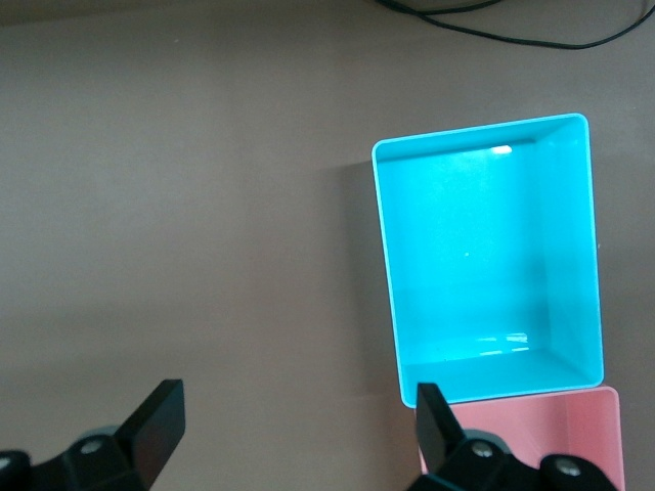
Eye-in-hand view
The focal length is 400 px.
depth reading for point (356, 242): 55.7 cm.
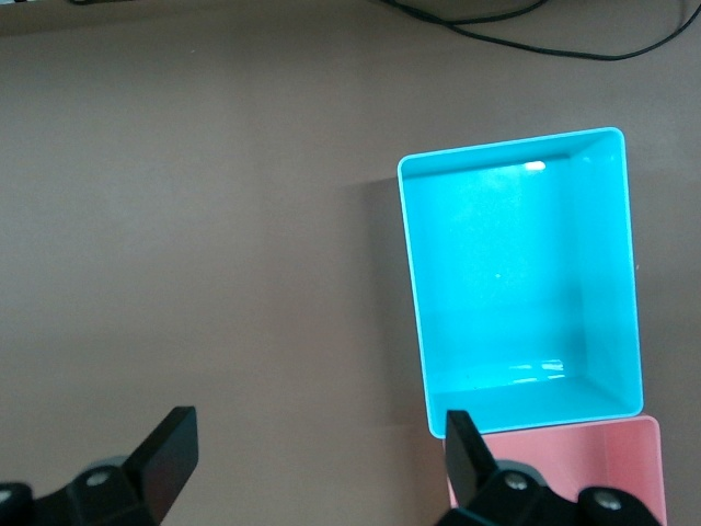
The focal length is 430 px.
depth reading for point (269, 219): 56.3 cm.
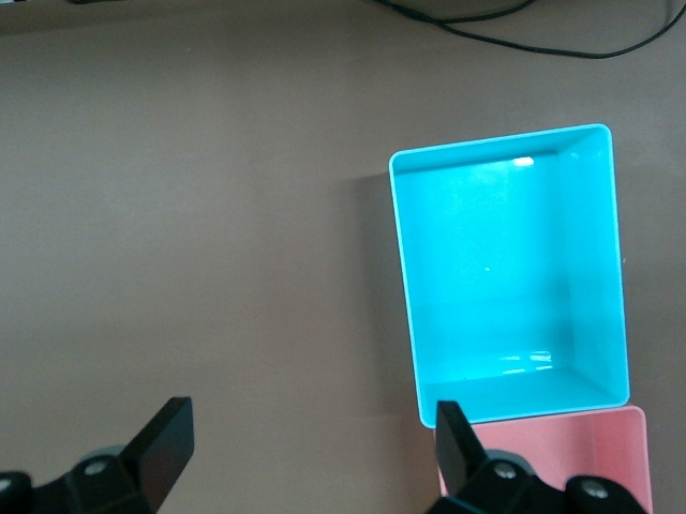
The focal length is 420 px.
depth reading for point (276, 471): 59.8 cm.
